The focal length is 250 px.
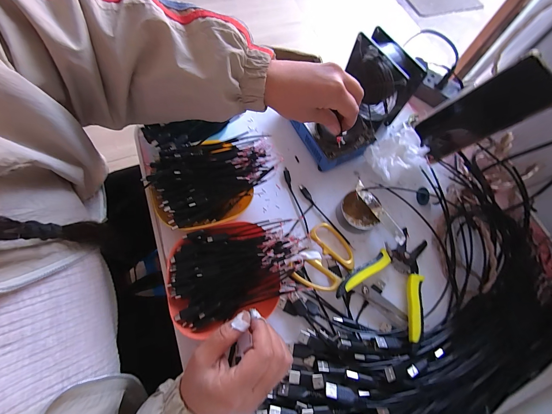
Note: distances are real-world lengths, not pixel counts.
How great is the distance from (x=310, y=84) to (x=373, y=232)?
0.237 m

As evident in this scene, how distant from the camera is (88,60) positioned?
24.0 cm

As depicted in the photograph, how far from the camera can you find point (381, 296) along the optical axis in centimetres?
35.0

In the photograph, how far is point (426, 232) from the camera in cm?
39.6

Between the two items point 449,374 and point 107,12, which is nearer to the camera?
point 107,12

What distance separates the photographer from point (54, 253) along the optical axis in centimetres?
22.6

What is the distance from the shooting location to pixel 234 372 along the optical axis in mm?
225

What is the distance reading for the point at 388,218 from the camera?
369mm

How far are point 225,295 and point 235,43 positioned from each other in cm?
27.8

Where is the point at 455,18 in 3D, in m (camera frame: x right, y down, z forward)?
(1.033, -1.081, 1.452)

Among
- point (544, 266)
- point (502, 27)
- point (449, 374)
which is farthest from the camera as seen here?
point (502, 27)

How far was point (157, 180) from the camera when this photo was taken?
1.159 ft

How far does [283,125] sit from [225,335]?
345 mm

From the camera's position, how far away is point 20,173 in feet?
0.708

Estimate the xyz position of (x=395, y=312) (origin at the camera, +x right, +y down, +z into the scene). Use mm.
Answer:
(162, 143, 342)

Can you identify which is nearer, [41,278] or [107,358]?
[41,278]

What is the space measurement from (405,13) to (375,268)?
1707mm

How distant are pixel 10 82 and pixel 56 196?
0.102m

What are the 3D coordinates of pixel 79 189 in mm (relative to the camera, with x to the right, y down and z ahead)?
(-218, -20, 280)

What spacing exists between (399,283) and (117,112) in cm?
42.7

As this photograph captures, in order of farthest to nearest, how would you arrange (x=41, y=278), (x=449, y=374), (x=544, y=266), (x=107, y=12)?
(x=544, y=266) > (x=449, y=374) > (x=107, y=12) > (x=41, y=278)

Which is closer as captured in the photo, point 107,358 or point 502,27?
point 107,358

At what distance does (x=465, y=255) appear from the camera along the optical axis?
37.1 cm
